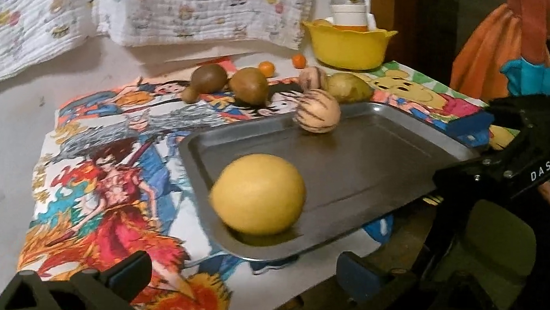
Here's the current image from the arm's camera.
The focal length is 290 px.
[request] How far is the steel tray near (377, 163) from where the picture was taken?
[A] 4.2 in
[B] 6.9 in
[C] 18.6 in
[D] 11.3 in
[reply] [D] 11.3 in
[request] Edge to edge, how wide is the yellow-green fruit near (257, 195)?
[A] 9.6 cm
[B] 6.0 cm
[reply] [B] 6.0 cm
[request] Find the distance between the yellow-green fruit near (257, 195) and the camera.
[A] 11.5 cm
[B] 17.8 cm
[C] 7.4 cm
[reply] [B] 17.8 cm
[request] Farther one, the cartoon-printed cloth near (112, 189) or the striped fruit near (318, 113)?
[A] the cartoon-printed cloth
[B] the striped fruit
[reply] [B] the striped fruit
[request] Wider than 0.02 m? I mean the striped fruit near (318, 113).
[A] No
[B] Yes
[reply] [B] Yes
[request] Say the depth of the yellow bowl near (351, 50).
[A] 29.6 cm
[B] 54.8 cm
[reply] [B] 54.8 cm
